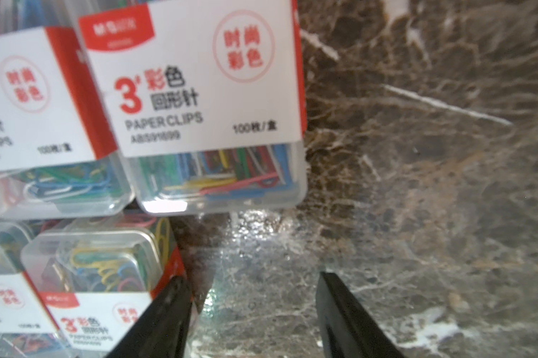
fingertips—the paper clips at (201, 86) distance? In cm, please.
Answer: 7.7cm
